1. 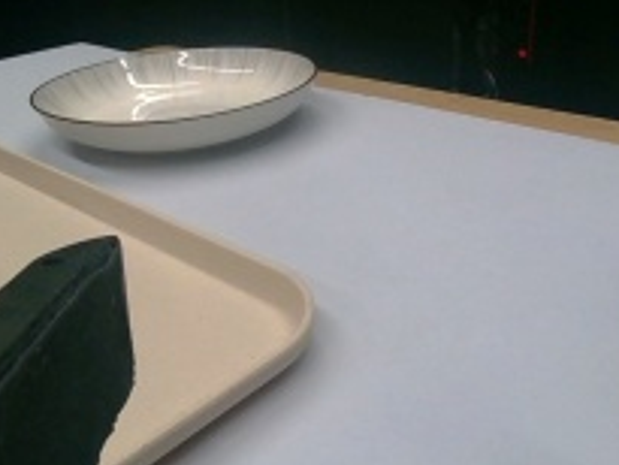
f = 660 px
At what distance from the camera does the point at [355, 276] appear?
The point at [355, 276] appears at a camera distance of 0.257 metres.
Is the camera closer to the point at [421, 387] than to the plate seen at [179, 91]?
yes
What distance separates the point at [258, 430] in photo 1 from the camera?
The depth of the point at [258, 430] in photo 1 is 0.187 metres.
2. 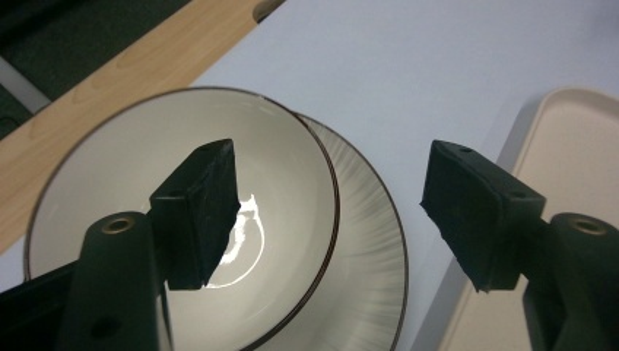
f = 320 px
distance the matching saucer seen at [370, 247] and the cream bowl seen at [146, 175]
From the matching saucer seen at [370, 247] to the cream bowl seen at [146, 175] it is 0.119 metres.
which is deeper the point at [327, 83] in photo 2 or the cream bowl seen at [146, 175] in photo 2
Comparing the point at [327, 83] in photo 2 with the cream bowl seen at [146, 175] in photo 2, the object at greater depth is the point at [327, 83] in photo 2.
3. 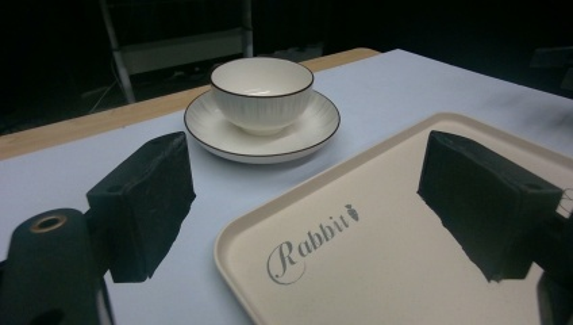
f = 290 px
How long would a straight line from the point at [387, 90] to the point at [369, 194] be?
Taking depth into account, the point at [387, 90] and the point at [369, 194] are 0.272 metres apart.
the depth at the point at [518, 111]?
From where the picture was taken, the point at [518, 111] is about 0.448 metres away.
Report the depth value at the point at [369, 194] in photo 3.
The point at [369, 194] in photo 3 appears at a camera distance of 0.286 metres.
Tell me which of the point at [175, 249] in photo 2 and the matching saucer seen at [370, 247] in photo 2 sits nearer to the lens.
Of the point at [175, 249] in photo 2 and the matching saucer seen at [370, 247] in photo 2, nearest the camera position is the point at [175, 249] in photo 2.
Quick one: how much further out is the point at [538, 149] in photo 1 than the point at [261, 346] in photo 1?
Along the optical axis, the point at [538, 149] in photo 1 is offset behind the point at [261, 346] in photo 1 by 0.147 metres.
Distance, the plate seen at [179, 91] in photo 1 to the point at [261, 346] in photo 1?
The real-world distance between the plate seen at [179, 91] in photo 1 and the point at [261, 346] in photo 1 is approximately 0.311 metres.
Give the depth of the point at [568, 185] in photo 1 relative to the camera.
The point at [568, 185] in photo 1 lies at roughly 0.319 metres from the camera.
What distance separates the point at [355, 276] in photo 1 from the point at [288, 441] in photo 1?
The 3D distance between the point at [355, 276] in photo 1 and the point at [288, 441] in photo 1 comes to 0.089 metres.
